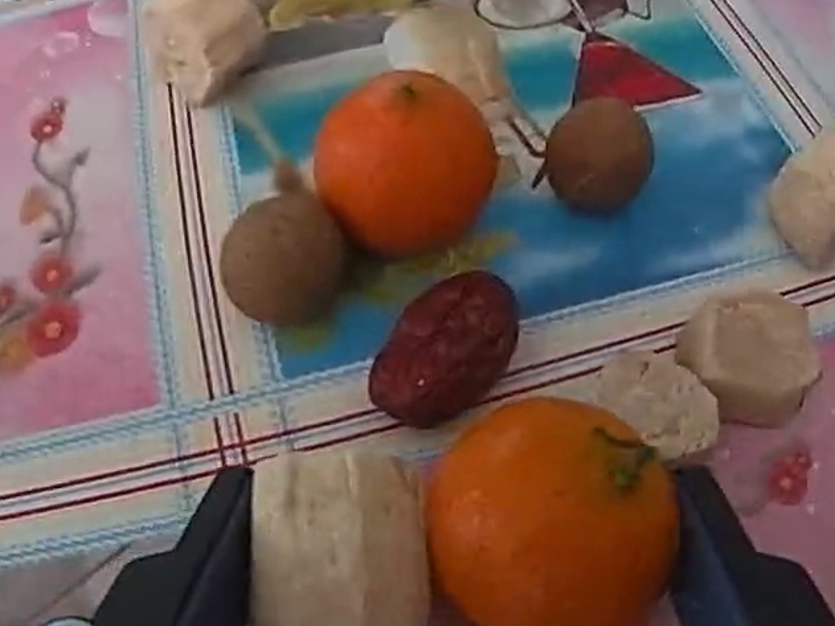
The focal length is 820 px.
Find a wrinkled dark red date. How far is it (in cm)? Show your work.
Pixel: (450, 343)
Edge pixels: (406, 423), (491, 274)
Size in pixels = √((491 − 406)² + (423 − 274)²) = 172 px
True size ≈ 2.9 cm
Distance from the camera = focal length × true size ÷ size in pixels = 820 × 2.9 ÷ 172 = 13.8 cm
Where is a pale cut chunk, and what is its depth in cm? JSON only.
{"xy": [339, 581], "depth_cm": 9.6}
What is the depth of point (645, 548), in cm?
9.6
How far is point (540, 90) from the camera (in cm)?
18.3
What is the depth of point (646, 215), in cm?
16.4
